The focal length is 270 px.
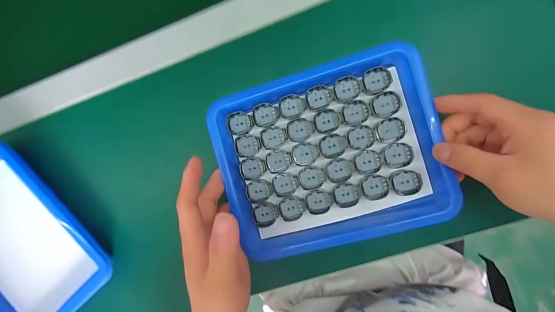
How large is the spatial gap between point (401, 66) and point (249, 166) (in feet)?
0.606

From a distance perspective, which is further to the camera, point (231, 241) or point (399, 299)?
point (399, 299)

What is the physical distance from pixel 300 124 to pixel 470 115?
0.503 ft

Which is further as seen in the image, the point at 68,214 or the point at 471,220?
the point at 68,214

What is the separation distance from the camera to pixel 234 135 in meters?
0.303

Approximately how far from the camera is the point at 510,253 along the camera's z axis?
991mm

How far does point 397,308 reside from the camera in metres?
0.293

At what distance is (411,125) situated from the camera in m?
0.279

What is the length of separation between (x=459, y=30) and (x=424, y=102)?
17.3cm

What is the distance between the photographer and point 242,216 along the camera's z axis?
29.0 cm

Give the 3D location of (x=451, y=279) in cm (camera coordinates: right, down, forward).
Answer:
(23.6, 16.7, 37.6)

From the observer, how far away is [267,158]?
0.297m

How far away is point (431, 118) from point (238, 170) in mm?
197

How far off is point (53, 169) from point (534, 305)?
144.8 centimetres

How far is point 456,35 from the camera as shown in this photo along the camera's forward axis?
1.173ft

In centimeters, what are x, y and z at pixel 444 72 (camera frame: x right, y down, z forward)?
(23.3, -11.7, 38.6)

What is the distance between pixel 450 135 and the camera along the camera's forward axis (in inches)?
10.02

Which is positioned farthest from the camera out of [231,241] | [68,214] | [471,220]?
[68,214]

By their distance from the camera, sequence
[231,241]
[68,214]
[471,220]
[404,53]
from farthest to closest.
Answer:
[68,214] > [471,220] > [404,53] > [231,241]

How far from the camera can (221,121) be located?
0.971 feet

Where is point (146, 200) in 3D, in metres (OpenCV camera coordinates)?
(-0.202, 0.069, 0.420)

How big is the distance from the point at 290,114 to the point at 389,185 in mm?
124

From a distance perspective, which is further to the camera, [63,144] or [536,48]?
[63,144]
